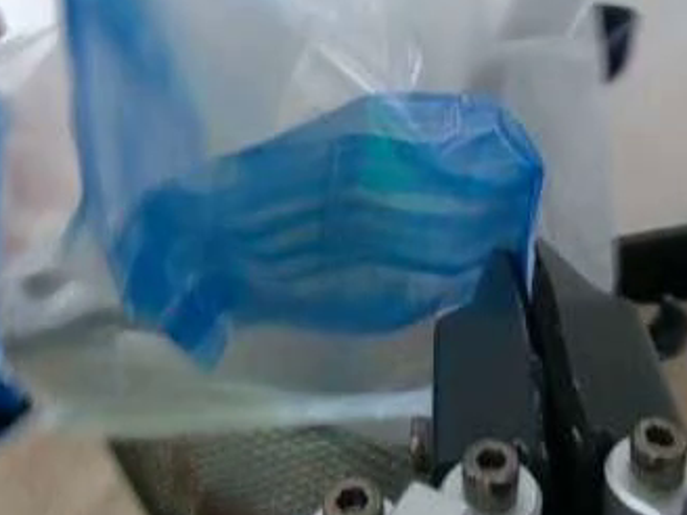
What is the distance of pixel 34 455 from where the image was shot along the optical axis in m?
0.971

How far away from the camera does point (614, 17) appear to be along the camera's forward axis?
49.3 cm

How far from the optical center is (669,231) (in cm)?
52.8

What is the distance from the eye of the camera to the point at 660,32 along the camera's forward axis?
18.86 inches

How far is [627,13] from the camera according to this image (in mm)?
488

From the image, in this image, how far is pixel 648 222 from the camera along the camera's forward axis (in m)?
0.539
